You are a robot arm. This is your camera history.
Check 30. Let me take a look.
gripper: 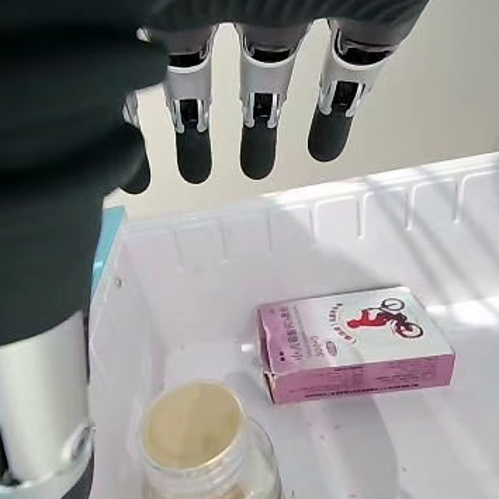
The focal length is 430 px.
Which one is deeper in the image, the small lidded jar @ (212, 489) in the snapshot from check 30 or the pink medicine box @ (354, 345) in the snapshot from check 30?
the pink medicine box
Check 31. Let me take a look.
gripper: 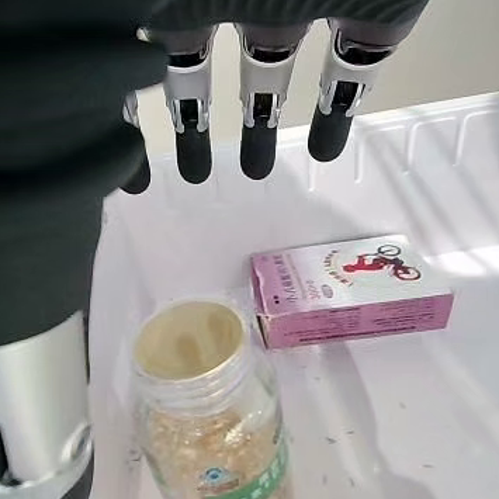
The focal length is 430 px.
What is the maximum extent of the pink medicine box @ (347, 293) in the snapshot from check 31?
about 11.1 cm
